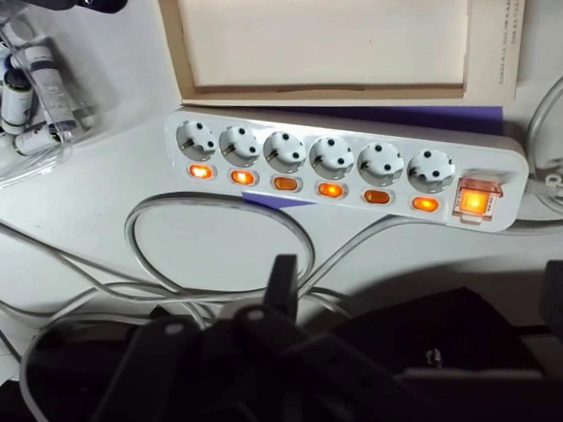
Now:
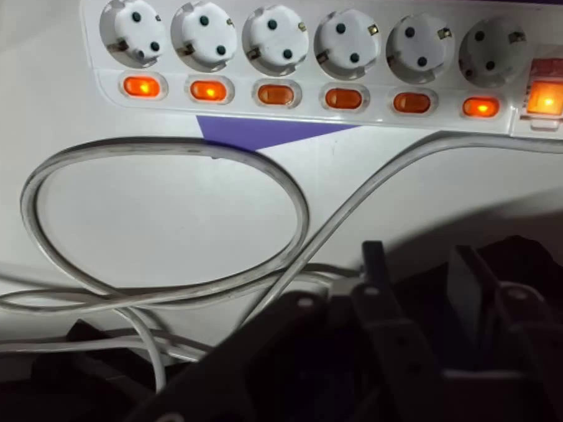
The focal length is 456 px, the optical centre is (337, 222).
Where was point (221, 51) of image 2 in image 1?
[252, 150]
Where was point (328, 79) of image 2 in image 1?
[319, 178]
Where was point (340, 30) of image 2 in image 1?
[331, 143]
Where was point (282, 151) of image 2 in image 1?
[297, 211]
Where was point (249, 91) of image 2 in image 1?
[268, 180]
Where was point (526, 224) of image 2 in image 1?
[475, 279]
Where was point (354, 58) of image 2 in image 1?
[340, 161]
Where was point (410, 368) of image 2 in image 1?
on the gripper
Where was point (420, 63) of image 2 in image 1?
[386, 168]
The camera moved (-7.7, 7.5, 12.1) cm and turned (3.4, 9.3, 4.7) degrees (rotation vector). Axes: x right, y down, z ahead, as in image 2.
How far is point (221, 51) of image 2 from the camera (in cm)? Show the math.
Same point in image 1: (252, 150)
Lens distortion: small
With the camera's turn undone = (252, 150) rotated by (-3.4, -9.3, -4.7) degrees = (168, 185)
Parallax in y = 185 - 51 = 134 px
Pixels from centre = 185 - 222 = -37 px
Depth = (focal length * move down - pixels from centre * move ahead) / parallax = (456 * 7.5 - (-37) * 12.1) / 134 = (3420 - (-447.7)) / 134 = 3867.7 / 134 = 28.9 cm
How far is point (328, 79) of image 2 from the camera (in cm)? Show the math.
Same point in image 1: (319, 178)
Lens distortion: small
With the camera's turn undone = (319, 178) rotated by (-3.4, -9.3, -4.7) degrees = (241, 209)
Parallax in y = 209 - 79 = 130 px
Pixels from centre = 209 - 222 = -13 px
Depth = (focal length * move down - pixels from centre * move ahead) / parallax = (456 * 7.5 - (-13) * 12.1) / 130 = (3420 - (-157.3)) / 130 = 3577.3 / 130 = 27.5 cm
